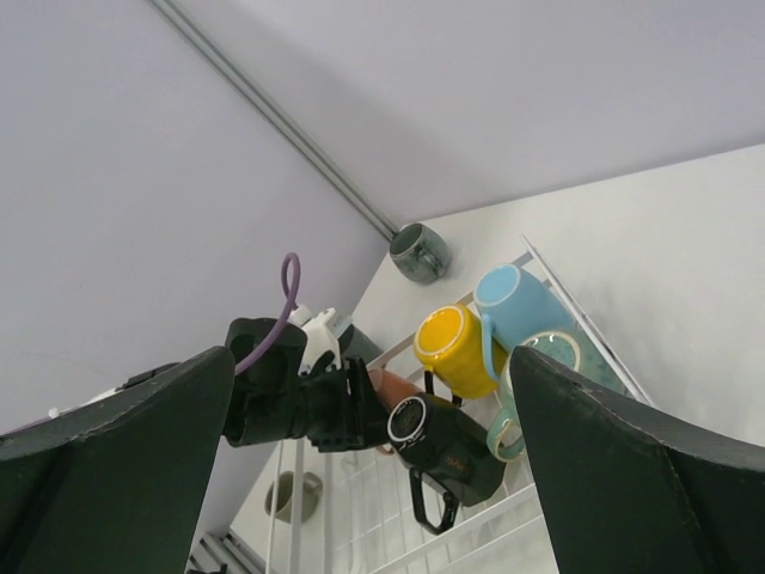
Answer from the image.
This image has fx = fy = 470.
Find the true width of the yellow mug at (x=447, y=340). It measures about 0.067 m.
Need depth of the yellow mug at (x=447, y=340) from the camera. It's about 0.519 m away.
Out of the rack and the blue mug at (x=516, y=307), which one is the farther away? The rack is the farther one.
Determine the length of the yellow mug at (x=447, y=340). It's 0.108 m long.
